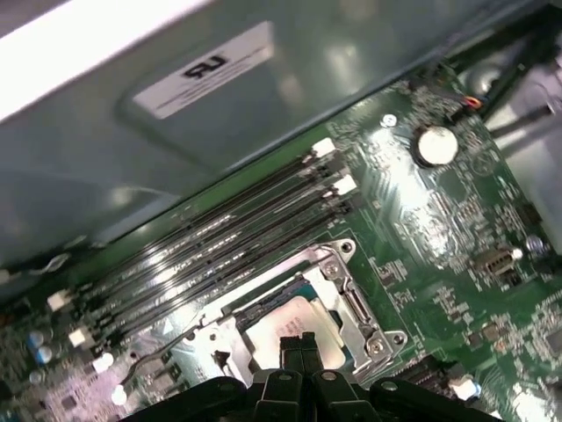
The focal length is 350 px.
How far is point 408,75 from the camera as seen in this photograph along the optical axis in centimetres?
18.2

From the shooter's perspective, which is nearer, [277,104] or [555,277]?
[277,104]

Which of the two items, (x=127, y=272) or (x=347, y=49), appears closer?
(x=347, y=49)

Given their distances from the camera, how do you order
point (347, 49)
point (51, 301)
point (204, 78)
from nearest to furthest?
point (204, 78)
point (347, 49)
point (51, 301)

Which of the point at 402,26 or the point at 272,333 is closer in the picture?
the point at 402,26

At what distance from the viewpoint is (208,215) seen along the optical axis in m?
0.18

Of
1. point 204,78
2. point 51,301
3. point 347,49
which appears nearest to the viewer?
point 204,78

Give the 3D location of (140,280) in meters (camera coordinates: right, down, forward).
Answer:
(-0.073, 0.034, 0.181)

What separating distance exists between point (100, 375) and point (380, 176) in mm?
182

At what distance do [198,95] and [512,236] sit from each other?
0.18m

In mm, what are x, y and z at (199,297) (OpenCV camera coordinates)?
(-42, 43, 182)

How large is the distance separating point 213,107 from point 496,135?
0.18 metres

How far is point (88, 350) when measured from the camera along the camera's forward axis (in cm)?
16.5

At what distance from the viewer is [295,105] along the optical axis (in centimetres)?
13.1

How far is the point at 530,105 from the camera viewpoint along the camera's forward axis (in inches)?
7.86

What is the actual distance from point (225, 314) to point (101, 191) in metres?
0.10

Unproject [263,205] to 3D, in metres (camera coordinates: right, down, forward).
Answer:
(-0.008, -0.005, 0.181)

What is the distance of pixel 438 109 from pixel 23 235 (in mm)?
192

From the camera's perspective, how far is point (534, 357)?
18.4 centimetres

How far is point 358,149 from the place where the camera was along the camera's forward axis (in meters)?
0.18

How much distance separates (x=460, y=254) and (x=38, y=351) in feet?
0.74

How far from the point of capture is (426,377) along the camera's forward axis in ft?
0.58

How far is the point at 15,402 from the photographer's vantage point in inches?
7.22
